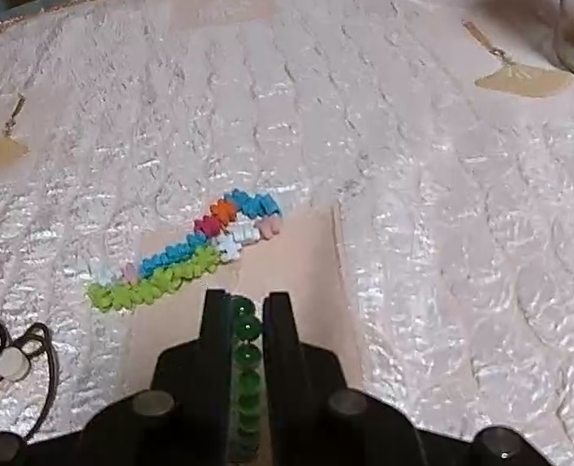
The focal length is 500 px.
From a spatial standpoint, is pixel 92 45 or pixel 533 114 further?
pixel 92 45

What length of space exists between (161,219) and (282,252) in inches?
2.80

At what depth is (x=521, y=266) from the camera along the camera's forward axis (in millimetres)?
199

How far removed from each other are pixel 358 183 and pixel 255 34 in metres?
0.204

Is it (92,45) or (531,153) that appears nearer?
(531,153)

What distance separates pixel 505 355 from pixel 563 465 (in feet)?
0.165

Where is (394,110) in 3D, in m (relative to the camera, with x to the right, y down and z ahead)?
(0.065, -0.072, 0.286)

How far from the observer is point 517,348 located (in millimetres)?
175

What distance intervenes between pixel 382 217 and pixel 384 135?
6.4 centimetres

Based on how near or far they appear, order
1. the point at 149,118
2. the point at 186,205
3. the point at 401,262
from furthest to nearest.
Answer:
the point at 149,118 > the point at 186,205 > the point at 401,262

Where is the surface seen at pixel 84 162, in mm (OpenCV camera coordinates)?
(-131, -44, 301)

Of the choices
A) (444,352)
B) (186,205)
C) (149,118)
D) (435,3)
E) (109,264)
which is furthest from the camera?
(435,3)

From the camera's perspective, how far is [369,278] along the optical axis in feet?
0.676

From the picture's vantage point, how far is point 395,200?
0.771 feet

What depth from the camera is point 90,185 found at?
0.284 meters

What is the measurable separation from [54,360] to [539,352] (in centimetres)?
20.2

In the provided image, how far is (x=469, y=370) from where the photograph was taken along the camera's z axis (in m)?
0.174

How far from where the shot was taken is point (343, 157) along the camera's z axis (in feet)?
0.871

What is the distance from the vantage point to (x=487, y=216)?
221 mm

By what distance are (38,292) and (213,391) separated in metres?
0.184

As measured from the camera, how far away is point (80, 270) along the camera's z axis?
237mm

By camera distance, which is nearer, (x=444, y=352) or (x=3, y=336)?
(x=444, y=352)

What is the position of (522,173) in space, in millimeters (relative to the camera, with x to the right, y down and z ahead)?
(122, -28, 234)
